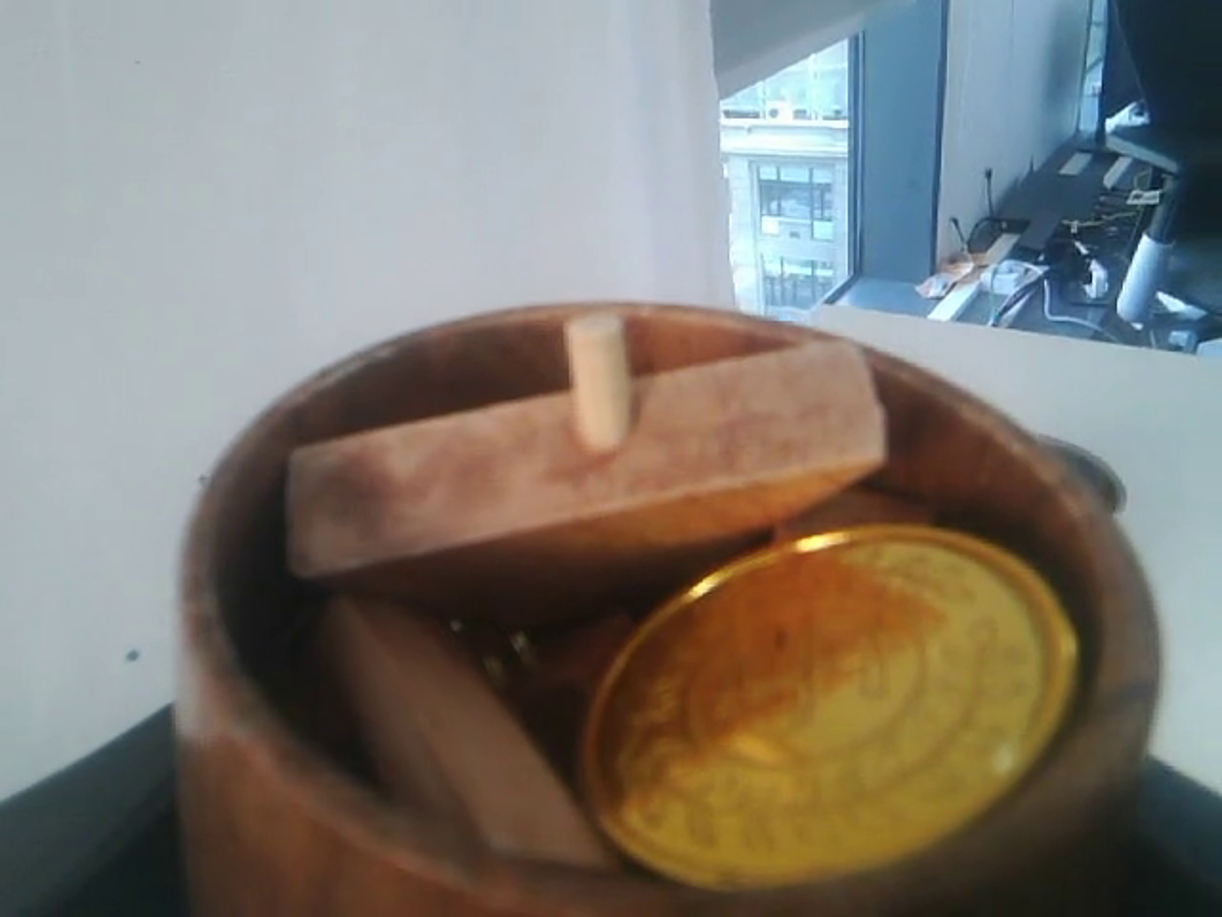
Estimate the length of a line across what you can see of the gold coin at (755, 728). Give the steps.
Actual span ≈ 4.2 cm
Opposite edges: (583, 780), (1075, 632)
Apparent span = √((1075 - 583)² + (780 - 632)²) = 514 px
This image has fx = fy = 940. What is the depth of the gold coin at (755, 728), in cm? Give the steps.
Distance from the camera = focal length · actual span / apparent span = 940 · 4.2 / 514 = 7.7 cm
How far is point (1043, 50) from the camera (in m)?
2.649
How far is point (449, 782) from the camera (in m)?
0.072
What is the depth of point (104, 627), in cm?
44.8
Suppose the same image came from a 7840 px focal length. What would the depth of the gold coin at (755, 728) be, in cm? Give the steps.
Distance from the camera = focal length · actual span / apparent span = 7840 · 4.2 / 514 = 64.1 cm
